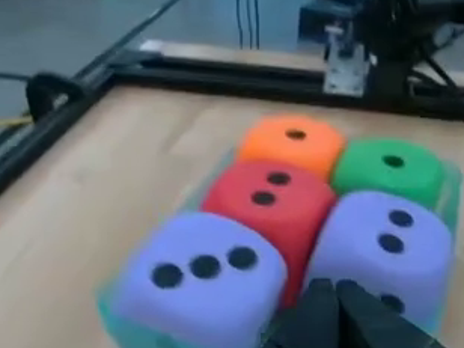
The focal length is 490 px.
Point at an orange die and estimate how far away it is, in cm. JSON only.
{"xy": [293, 139], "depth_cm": 39.6}
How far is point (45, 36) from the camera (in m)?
3.13
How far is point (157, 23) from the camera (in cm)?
330.9
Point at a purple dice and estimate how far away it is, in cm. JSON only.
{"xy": [199, 286], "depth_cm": 26.4}
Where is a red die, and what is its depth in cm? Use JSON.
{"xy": [276, 198], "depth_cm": 32.2}
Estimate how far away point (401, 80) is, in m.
0.61
